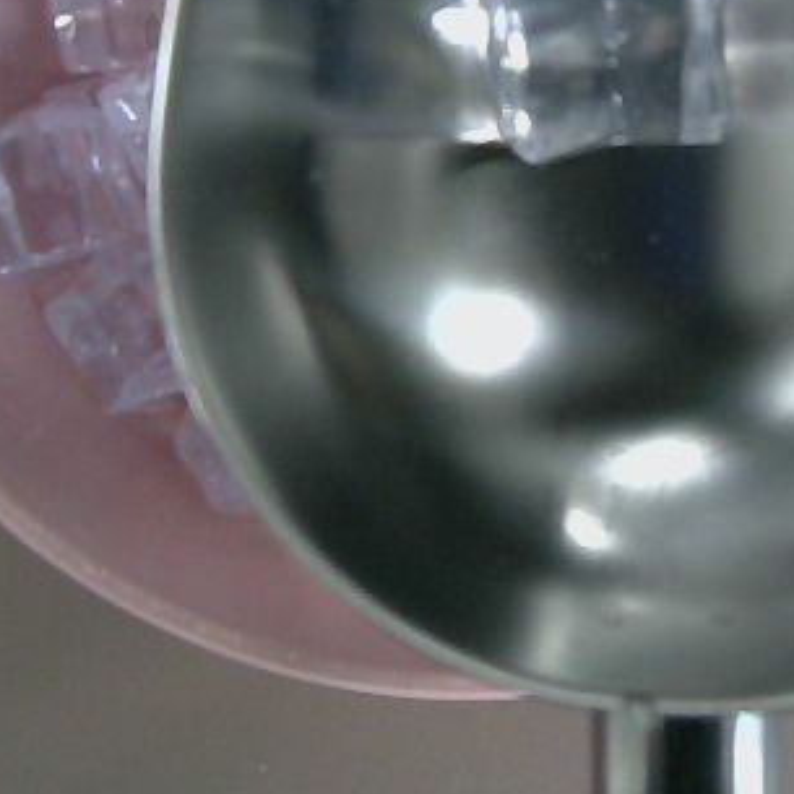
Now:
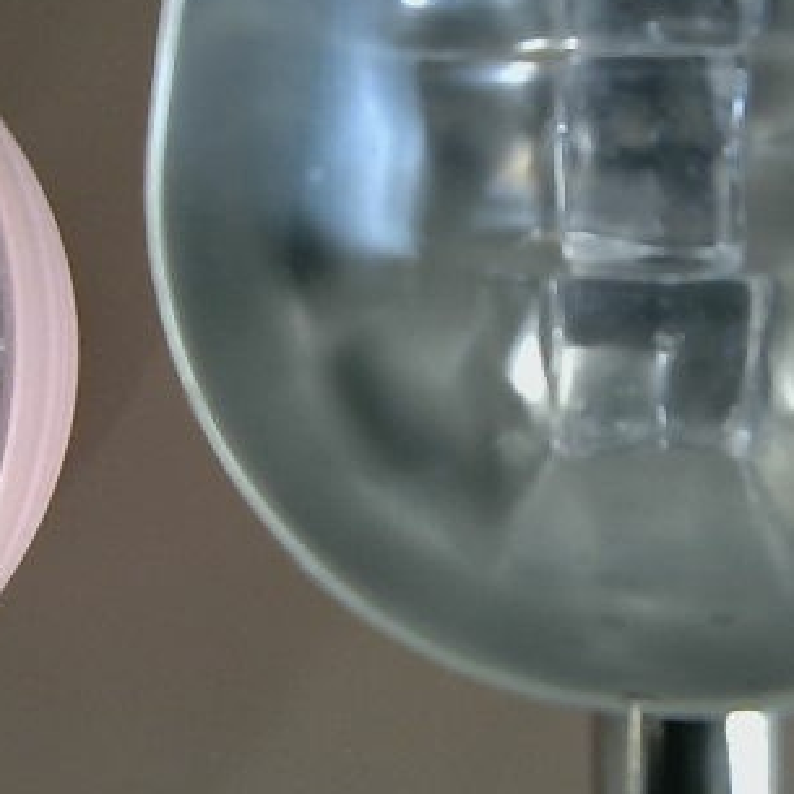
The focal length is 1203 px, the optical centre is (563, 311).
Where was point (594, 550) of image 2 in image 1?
moved
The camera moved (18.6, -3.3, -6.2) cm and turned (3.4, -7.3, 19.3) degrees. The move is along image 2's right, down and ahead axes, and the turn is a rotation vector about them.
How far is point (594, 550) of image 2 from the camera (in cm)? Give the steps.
Match in image 1: it moved, so can't triangulate
Estimated depth ≈ 14.6 cm
